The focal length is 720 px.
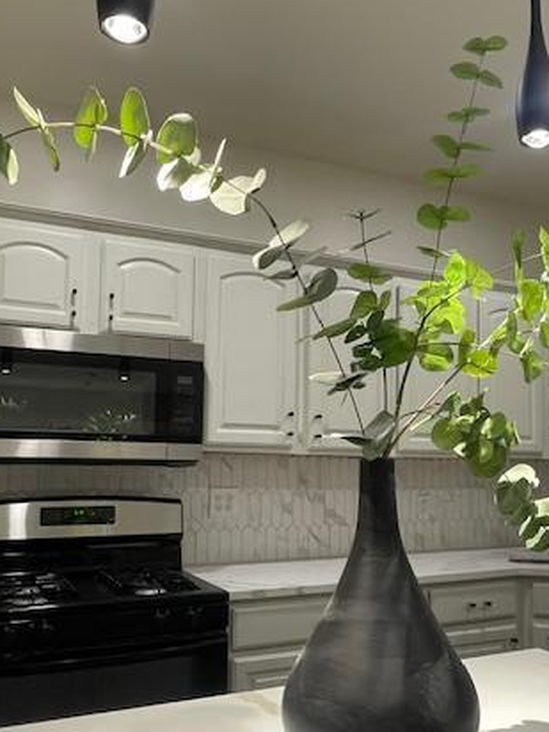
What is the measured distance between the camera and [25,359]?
2.44 m

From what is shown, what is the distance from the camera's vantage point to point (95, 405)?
8.26 ft

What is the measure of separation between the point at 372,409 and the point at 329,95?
1.24 metres

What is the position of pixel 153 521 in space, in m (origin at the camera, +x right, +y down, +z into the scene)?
(-0.47, 0.60, 2.80)

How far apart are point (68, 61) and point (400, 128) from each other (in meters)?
1.30

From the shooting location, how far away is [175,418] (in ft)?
8.55

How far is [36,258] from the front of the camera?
2.61 meters

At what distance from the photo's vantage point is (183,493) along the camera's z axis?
298 centimetres

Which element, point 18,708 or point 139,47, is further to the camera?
point 139,47

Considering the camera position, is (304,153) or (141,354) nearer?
(141,354)

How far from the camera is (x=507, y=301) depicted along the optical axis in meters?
3.38

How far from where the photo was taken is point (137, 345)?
2611mm

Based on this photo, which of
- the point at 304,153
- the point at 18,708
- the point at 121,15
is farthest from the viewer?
the point at 304,153

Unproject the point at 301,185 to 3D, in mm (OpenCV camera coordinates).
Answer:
(125, -807, 3332)

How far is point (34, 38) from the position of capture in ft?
8.33

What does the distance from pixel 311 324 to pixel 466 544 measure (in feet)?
4.67

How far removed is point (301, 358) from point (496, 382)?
3.29ft

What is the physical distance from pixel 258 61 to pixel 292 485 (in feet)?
5.58

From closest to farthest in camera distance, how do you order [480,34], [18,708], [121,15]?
[121,15], [18,708], [480,34]

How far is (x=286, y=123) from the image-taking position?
3060mm

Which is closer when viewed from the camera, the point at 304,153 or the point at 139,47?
the point at 139,47

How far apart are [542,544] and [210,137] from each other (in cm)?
273

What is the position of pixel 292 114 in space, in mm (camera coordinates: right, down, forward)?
(76, -1002, 2987)
